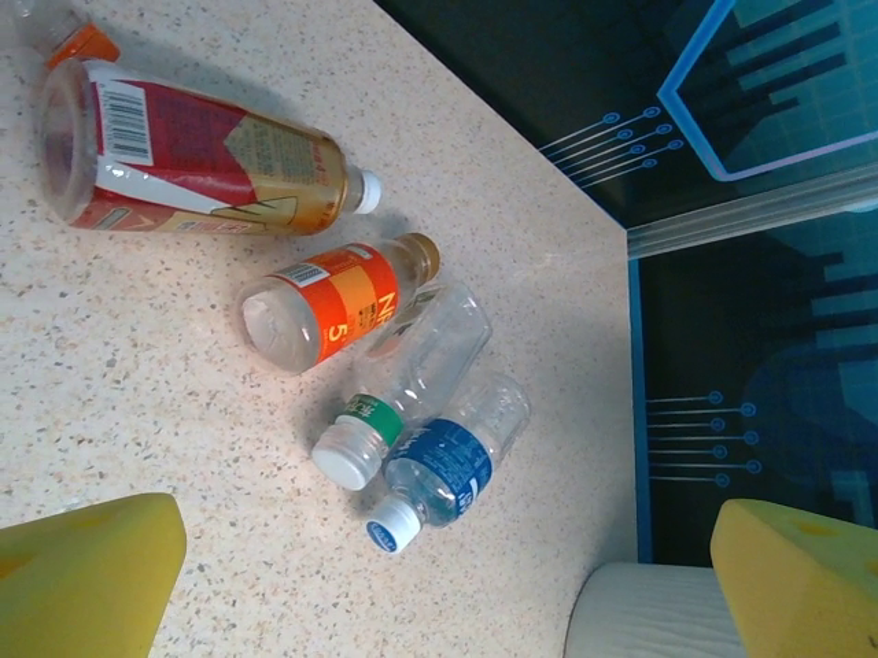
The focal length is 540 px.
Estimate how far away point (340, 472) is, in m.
0.323
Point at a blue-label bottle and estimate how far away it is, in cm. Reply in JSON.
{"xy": [446, 466], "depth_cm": 35.2}
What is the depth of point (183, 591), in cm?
27.3
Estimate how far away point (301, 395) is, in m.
0.346
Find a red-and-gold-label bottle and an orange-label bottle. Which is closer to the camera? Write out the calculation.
Red-and-gold-label bottle: pixel (192, 172), depth ≈ 24.4 cm
Orange-label bottle: pixel (336, 302), depth ≈ 29.8 cm
Depths: 24.4 < 29.8
Closer: red-and-gold-label bottle
